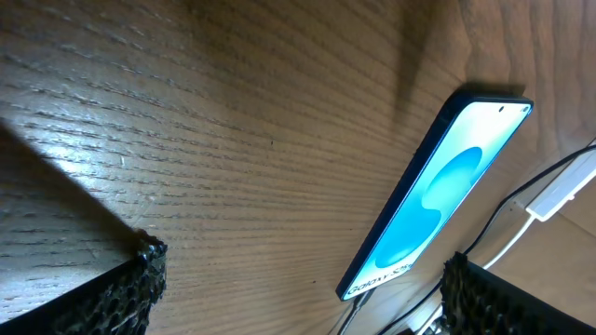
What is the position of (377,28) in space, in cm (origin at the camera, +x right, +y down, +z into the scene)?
(2.2, -4.0, 8.6)

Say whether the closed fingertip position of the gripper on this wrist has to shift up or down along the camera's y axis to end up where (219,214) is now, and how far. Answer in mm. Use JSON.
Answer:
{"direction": "up", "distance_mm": 18}

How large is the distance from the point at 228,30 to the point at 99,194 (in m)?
0.050

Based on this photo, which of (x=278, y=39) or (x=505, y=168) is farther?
(x=505, y=168)

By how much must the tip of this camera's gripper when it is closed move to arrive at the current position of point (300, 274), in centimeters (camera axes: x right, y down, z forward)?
(0.1, 2.4, 6.7)

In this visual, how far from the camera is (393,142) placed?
12.9 cm

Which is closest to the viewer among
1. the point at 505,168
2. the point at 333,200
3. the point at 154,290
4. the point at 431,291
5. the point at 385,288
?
the point at 154,290

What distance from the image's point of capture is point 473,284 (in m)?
0.080

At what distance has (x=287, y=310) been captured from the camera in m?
0.185

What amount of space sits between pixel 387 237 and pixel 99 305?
0.145 metres

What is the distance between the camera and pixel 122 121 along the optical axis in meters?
0.065

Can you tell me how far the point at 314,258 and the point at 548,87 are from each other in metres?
0.179

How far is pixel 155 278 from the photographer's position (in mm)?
98

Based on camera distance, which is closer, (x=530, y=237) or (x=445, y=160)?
(x=445, y=160)

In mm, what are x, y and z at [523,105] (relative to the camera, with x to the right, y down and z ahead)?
(120, -34, 161)

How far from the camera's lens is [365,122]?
0.361ft

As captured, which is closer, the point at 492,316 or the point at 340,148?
the point at 492,316

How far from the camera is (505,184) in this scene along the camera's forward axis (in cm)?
28.6

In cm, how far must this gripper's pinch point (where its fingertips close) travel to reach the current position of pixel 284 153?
3.9

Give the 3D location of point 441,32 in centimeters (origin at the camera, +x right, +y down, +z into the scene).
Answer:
(4.8, -4.6, 10.2)

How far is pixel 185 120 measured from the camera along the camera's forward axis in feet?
0.237

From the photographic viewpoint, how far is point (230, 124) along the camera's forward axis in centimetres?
8.0

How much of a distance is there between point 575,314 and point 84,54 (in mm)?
1004

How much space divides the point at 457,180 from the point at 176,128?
0.532 ft

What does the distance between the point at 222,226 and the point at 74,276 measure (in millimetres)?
43

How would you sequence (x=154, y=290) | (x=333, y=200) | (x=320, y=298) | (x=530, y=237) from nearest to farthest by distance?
(x=154, y=290)
(x=333, y=200)
(x=320, y=298)
(x=530, y=237)

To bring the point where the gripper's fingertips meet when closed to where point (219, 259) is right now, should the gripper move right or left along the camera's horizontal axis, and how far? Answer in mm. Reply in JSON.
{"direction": "left", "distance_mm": 30}
